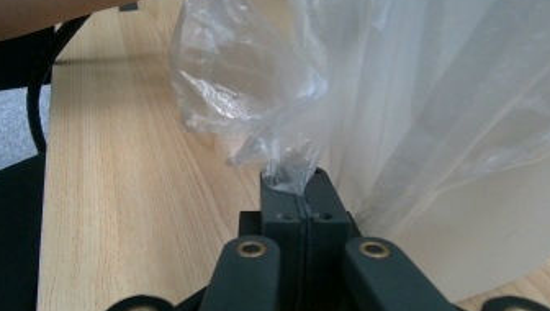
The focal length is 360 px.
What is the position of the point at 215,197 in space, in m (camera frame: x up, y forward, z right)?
(-0.023, 0.196, -0.033)

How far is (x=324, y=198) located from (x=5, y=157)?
54.30 inches

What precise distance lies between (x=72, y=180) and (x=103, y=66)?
141 mm

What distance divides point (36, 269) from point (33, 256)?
0.49 inches

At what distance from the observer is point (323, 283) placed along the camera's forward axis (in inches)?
3.19

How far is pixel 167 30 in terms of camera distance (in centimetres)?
36.4

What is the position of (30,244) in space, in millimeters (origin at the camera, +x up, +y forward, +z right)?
(-65, 245, -178)

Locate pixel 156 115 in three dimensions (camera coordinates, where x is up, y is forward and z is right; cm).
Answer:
(2.8, 25.1, -8.5)

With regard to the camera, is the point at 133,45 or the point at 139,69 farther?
the point at 133,45

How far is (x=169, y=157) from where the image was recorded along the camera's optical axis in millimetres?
218

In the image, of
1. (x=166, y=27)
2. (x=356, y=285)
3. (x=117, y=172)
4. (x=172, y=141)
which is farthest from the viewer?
(x=166, y=27)

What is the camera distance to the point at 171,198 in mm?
193

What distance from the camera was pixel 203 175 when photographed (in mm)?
208

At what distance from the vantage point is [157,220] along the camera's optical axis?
181 mm

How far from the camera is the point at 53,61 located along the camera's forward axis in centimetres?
30.5

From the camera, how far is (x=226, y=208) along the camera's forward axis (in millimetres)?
190

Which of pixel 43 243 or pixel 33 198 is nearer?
pixel 43 243

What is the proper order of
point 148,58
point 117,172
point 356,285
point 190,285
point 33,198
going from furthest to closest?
1. point 148,58
2. point 33,198
3. point 117,172
4. point 190,285
5. point 356,285

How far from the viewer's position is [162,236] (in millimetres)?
174

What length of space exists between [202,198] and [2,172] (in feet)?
0.755

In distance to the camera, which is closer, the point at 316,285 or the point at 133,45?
the point at 316,285

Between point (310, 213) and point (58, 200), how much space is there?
0.165 meters

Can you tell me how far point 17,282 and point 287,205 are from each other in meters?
0.234
